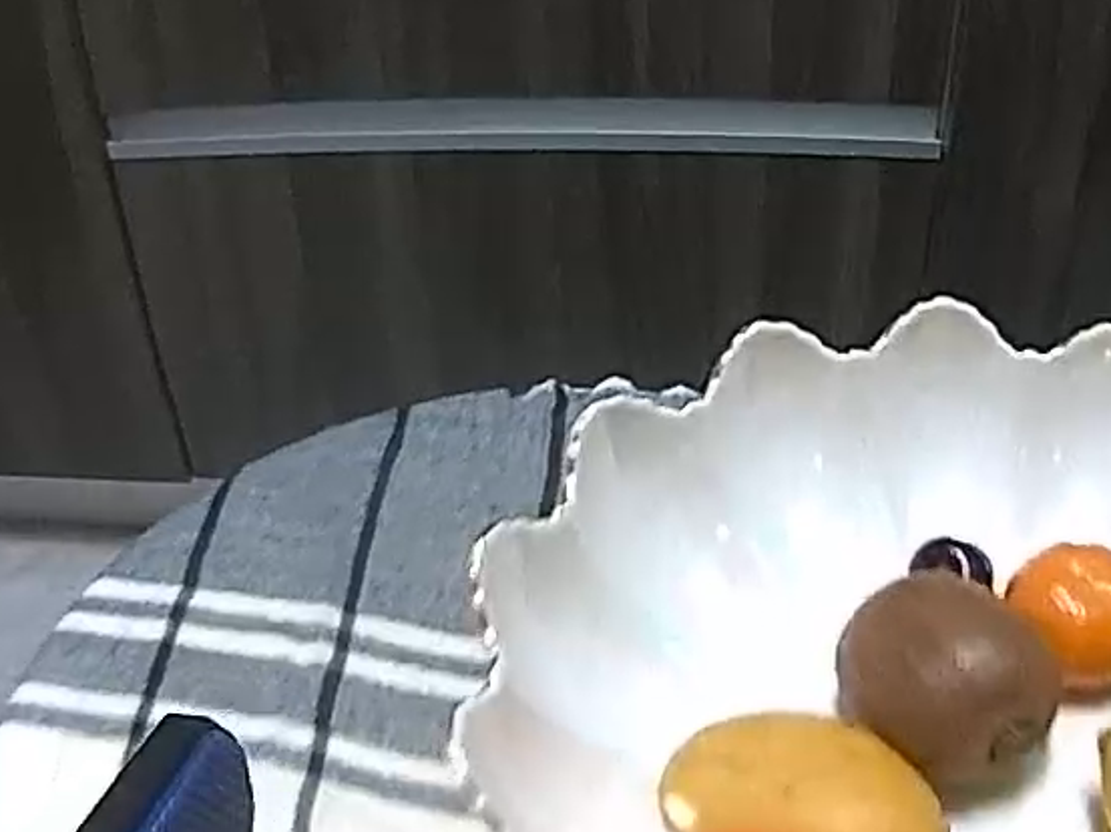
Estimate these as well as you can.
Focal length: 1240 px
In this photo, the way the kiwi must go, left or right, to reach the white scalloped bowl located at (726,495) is left.
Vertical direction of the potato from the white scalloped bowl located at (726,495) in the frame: down
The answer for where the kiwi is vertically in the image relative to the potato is up.
